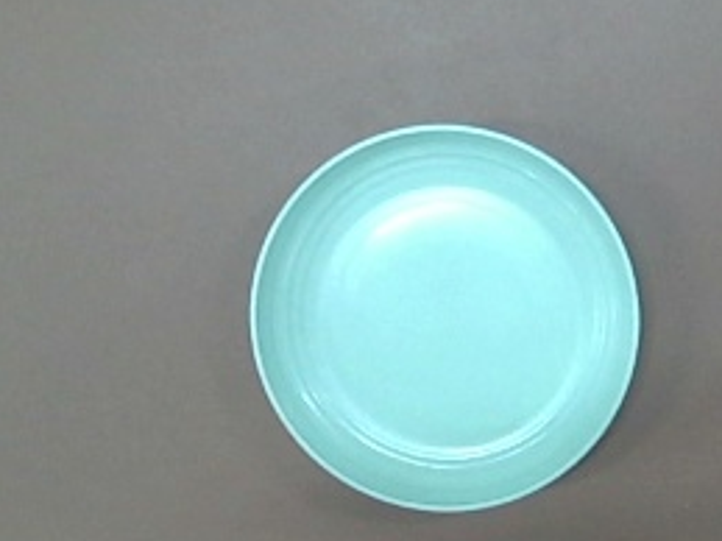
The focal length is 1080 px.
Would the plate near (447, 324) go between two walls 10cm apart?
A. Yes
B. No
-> B. No
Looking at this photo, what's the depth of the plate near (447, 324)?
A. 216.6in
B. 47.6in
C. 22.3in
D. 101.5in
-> C. 22.3in
